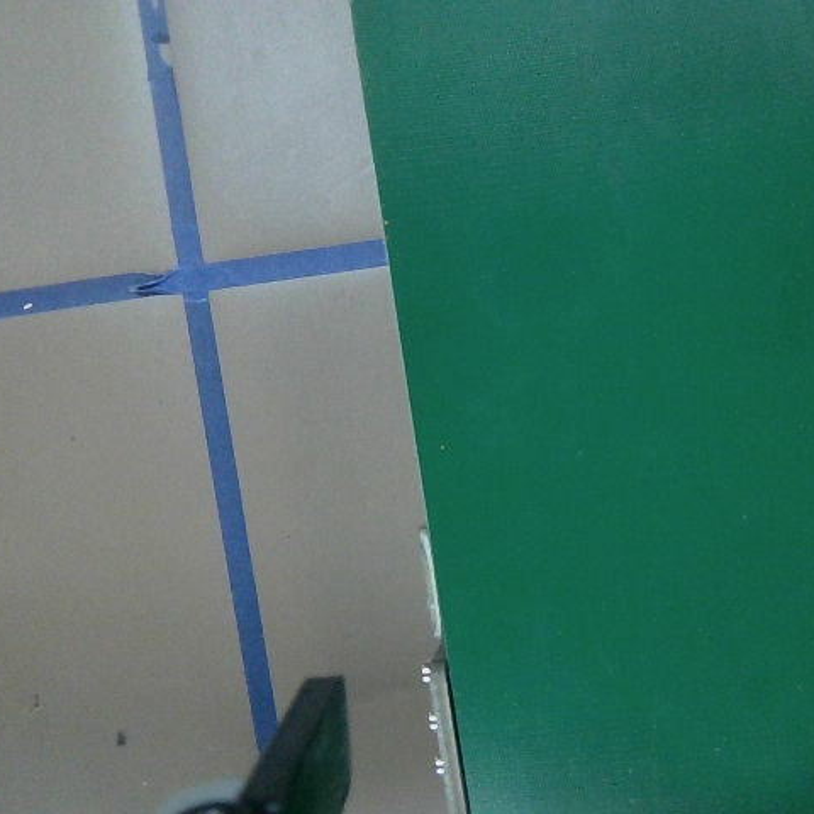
Which side would I find the long dark-green conveyor belt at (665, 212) on relative to my fingers, left or right?
(a) left (b) right
b
Depth to the long dark-green conveyor belt, please.
(a) 211 mm (b) 109 mm (c) 409 mm (d) 56 mm
a
